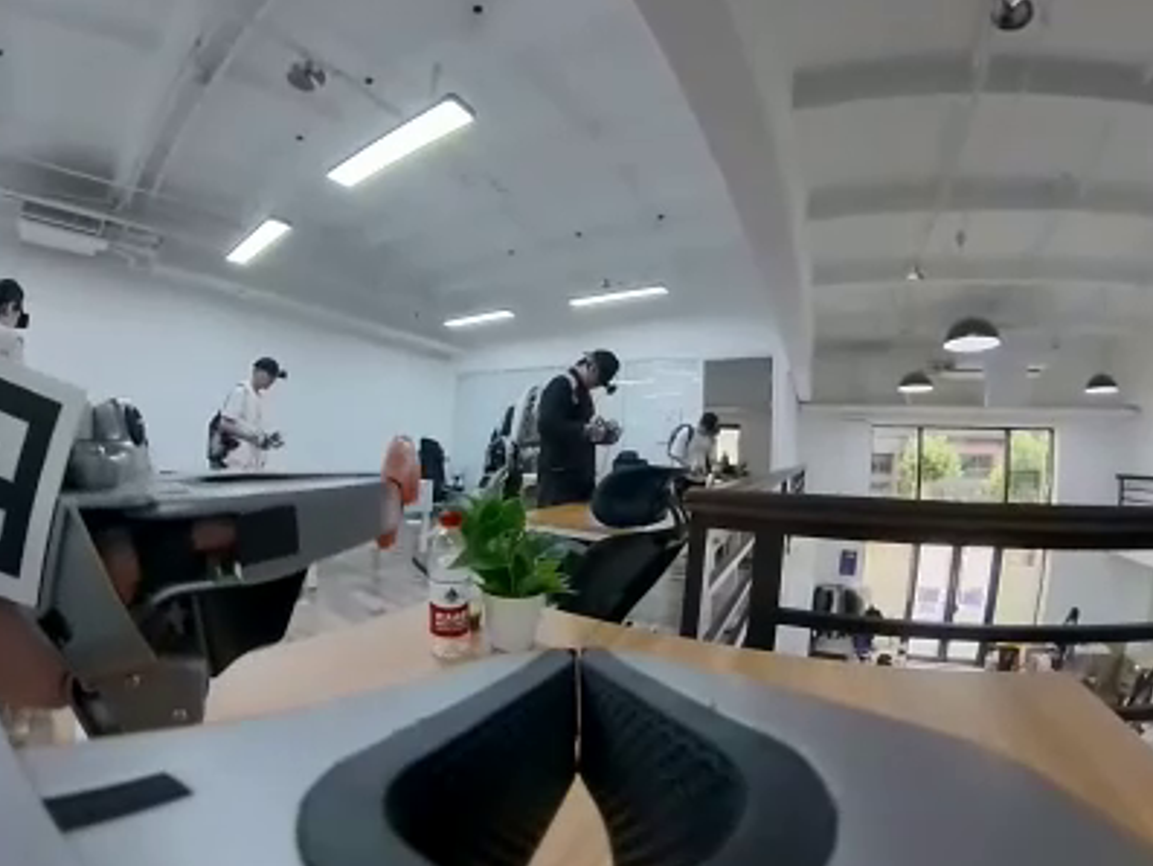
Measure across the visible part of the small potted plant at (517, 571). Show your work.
Physical size ≈ 22.5 cm
Endpoints: (494, 499), (537, 631)
Size in the image = sqrt((537 - 494)^2 + (631 - 499)^2) = 139 px
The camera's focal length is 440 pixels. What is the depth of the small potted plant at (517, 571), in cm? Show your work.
Depth = focal length * physical size / size in the image = 440 * 22.5 / 139 = 71.2 cm
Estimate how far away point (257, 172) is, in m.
3.301
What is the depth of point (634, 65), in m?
2.430
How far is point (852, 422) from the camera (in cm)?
607.2
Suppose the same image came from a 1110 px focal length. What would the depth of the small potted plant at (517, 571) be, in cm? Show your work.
Depth = focal length * physical size / size in the image = 1110 * 22.5 / 139 = 179.7 cm
